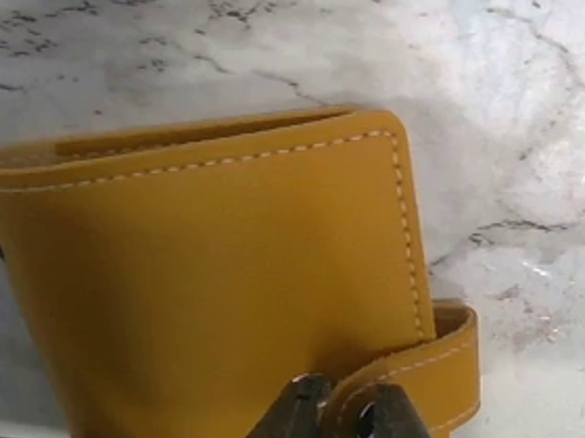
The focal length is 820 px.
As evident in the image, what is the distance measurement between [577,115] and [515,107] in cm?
1.2

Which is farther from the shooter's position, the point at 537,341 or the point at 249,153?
the point at 537,341

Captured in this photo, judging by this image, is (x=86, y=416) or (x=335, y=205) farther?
(x=86, y=416)

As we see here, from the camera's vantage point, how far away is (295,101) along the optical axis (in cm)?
15.1

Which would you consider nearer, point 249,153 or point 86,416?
point 249,153

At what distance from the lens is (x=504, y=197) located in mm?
155

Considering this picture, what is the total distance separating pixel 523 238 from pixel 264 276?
0.05 metres

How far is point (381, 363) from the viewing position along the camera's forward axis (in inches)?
5.93

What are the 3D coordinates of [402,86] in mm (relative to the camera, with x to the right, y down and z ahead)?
(20, -24, 148)

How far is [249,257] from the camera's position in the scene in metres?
0.14

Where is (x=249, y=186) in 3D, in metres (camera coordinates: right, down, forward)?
(-0.007, -0.005, 0.141)

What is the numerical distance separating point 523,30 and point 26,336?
117mm

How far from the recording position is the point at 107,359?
15.6 centimetres

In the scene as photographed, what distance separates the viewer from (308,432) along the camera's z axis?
0.382ft

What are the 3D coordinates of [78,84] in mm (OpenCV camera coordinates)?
(-38, -24, 154)

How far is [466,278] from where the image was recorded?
16.2 centimetres

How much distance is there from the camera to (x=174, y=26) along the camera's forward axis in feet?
0.49

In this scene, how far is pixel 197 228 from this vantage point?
0.14 metres

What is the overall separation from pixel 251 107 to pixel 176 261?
31mm

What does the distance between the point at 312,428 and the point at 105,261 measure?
48mm

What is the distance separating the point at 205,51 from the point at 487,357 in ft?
0.28
